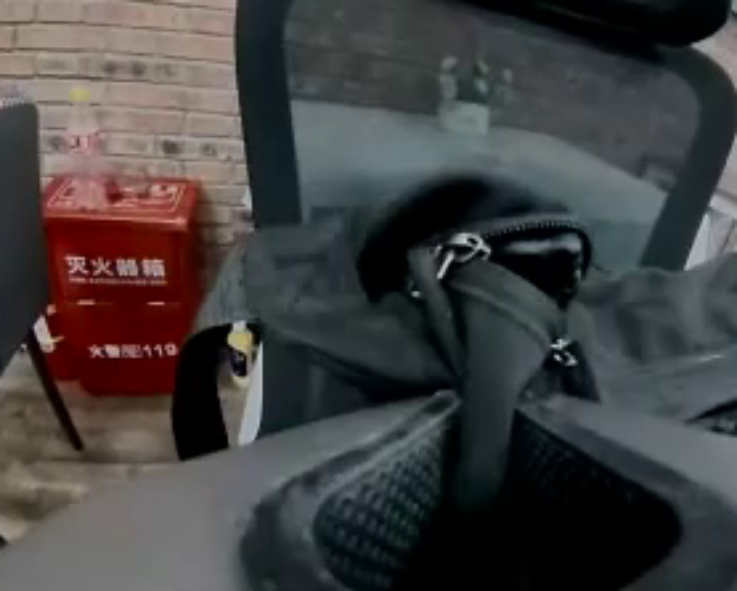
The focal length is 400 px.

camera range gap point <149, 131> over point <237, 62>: 579 mm.
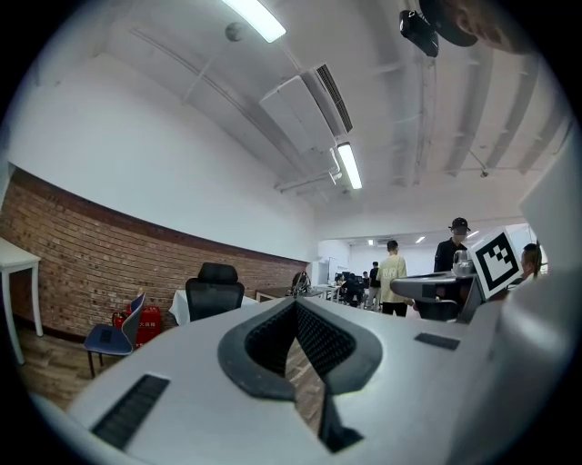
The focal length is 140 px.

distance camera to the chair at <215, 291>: 1030 mm.
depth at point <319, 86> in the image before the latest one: 299 mm.
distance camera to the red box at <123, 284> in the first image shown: 864 mm.
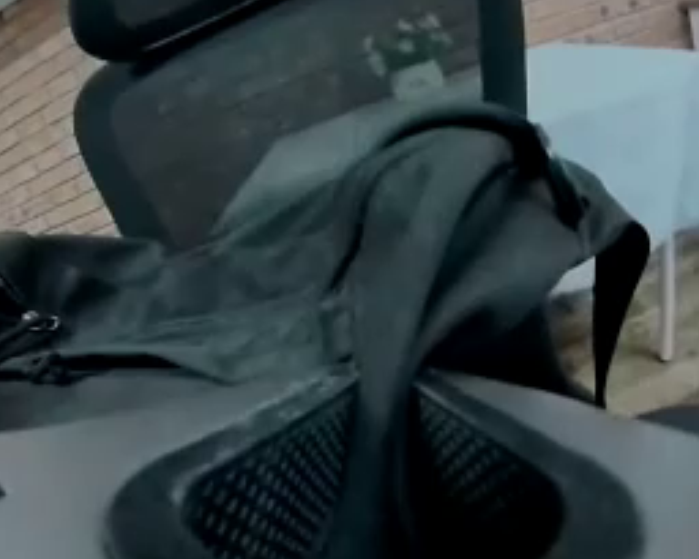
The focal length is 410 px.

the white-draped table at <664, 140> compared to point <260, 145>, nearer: Point <260, 145>.
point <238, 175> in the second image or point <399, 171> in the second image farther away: Point <399, 171> in the second image.
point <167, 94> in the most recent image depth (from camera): 392 mm.
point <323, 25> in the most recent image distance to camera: 318 mm.
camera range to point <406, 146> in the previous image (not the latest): 1746 mm.
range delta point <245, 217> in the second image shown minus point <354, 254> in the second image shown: -4632 mm.
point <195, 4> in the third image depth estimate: 331 mm.
